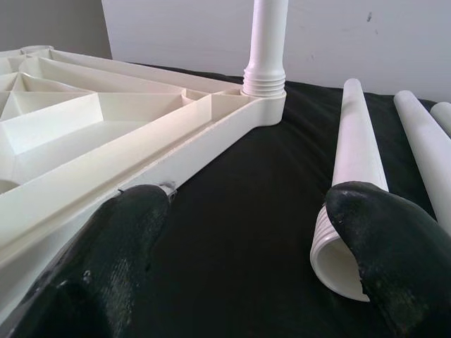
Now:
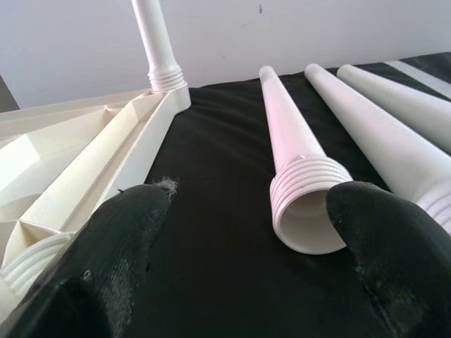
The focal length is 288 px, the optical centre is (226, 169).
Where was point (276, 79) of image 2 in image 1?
[360, 96]
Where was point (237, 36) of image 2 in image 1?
[334, 39]
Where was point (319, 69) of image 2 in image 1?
[411, 98]
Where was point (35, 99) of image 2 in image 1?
[125, 46]
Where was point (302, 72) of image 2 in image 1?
[392, 96]
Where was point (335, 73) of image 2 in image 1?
[429, 107]
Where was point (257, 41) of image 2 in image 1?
[354, 50]
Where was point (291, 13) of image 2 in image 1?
[403, 30]
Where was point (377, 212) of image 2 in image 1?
on the gripper
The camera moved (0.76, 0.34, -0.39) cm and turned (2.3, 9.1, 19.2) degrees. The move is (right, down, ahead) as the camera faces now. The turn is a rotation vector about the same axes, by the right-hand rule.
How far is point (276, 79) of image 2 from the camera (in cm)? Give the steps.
In image 1: (360, 96)
Lens distortion: small
Without the rotation = (360, 96) rotated by (-2.3, -9.1, -19.2) degrees = (280, 81)
Shift in x = 280 − 276 = 4 px, too small to triangulate
Depth ≈ 42.3 cm
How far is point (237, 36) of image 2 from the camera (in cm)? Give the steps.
In image 1: (334, 39)
Lens distortion: small
Without the rotation = (334, 39) rotated by (-2.3, -9.1, -19.2) degrees = (240, 37)
Shift in x = 240 − 237 = 3 px, too small to triangulate
Depth ≈ 52.2 cm
